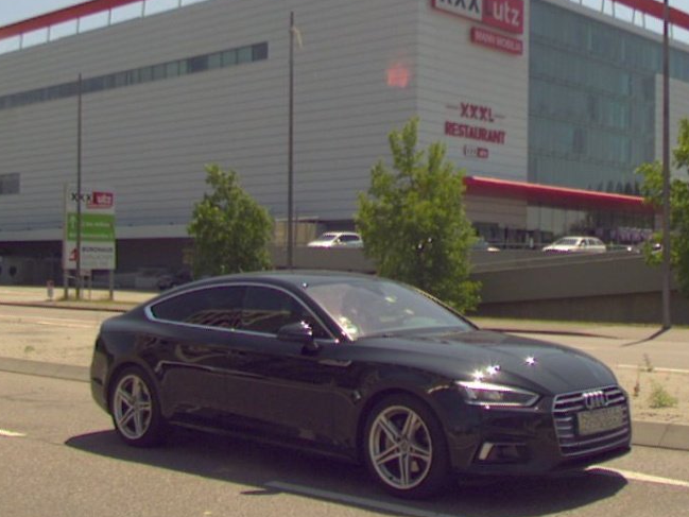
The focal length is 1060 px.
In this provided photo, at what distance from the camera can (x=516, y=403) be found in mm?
6228

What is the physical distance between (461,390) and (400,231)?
35.0m

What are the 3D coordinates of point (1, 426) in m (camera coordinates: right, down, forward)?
(-3.18, 1.51, 9.87)

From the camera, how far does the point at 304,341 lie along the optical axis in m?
7.10

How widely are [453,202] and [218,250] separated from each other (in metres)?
12.7

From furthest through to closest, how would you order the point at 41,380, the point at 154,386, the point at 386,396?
the point at 41,380 > the point at 154,386 > the point at 386,396

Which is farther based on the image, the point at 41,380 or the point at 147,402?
the point at 41,380

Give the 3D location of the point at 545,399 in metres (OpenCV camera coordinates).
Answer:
(1.21, 0.82, 6.36)

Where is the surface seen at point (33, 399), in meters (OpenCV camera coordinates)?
(-3.51, 1.55, 12.02)

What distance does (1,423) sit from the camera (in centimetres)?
998

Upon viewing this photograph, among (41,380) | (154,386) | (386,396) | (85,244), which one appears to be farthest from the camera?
(85,244)

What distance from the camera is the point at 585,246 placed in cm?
5591

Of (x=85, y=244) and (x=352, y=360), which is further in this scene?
(x=85, y=244)

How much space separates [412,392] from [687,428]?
2.87m

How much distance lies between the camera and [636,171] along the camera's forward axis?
1373 inches

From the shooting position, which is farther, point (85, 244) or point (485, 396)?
point (85, 244)

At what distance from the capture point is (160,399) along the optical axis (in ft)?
27.5

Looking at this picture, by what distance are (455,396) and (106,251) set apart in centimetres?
5122

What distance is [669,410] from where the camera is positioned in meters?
9.23

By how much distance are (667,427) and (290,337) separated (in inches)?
131

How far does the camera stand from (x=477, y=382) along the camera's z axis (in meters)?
6.29

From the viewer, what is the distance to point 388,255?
4149 centimetres

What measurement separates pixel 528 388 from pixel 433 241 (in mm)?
34749
